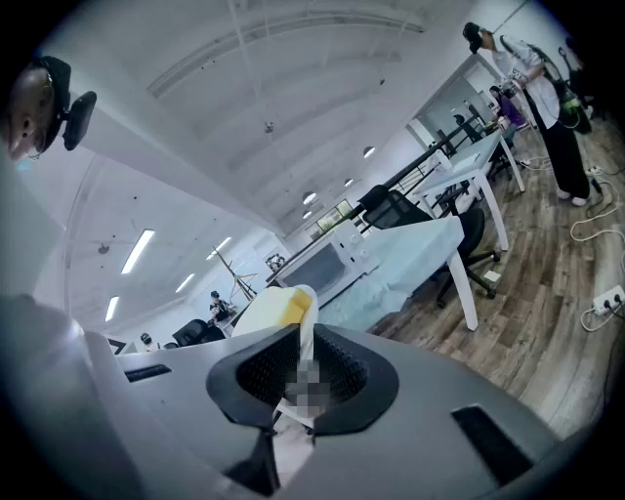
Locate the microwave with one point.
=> (327,264)
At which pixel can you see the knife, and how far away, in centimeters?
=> No knife visible.
